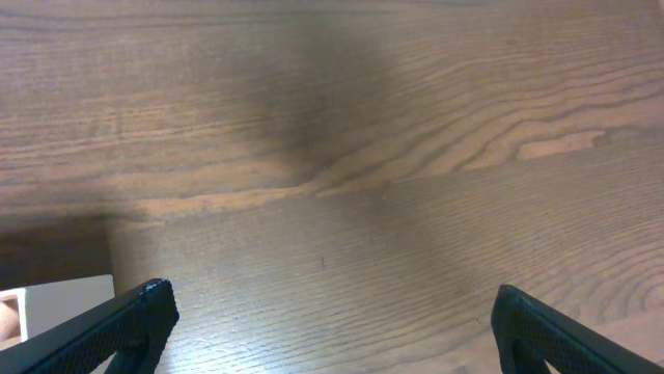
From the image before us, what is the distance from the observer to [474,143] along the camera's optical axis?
36.0 cm

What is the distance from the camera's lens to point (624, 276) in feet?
1.168

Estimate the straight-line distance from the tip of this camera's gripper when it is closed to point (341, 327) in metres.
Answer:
0.228

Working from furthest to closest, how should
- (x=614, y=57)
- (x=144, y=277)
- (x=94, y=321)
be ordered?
(x=614, y=57) > (x=144, y=277) > (x=94, y=321)

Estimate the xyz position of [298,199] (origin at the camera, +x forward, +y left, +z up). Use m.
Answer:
(0.319, 0.029, -0.014)

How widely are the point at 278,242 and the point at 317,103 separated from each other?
0.144 m

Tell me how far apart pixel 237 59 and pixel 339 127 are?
0.406 feet

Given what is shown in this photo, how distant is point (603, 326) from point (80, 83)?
565mm

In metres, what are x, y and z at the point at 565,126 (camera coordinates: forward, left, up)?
(0.383, -0.273, 0.068)

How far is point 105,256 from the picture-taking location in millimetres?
285

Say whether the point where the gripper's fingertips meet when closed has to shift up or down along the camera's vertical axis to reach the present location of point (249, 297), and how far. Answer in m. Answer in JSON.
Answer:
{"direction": "down", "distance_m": 0.064}

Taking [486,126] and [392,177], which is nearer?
[392,177]

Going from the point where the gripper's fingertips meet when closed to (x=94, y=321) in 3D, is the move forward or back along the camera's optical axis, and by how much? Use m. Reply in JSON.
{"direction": "back", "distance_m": 0.022}

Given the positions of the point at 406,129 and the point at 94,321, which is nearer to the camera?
the point at 94,321

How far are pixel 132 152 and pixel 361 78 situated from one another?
23.4 centimetres

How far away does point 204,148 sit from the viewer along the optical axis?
316mm

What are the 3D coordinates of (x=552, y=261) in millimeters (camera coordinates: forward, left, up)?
(347, -232, -79)

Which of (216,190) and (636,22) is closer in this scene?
(216,190)

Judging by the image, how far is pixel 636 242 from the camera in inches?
14.45

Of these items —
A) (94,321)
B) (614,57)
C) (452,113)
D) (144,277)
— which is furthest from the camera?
(614,57)

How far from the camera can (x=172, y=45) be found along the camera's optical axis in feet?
1.084

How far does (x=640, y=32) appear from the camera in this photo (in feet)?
1.411

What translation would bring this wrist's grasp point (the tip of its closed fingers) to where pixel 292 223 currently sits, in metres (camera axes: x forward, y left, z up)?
(0.219, 0.034, -0.001)

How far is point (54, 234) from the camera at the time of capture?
282 mm

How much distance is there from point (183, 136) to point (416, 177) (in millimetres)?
230

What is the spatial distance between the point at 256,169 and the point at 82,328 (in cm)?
25.4

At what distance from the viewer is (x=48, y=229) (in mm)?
282
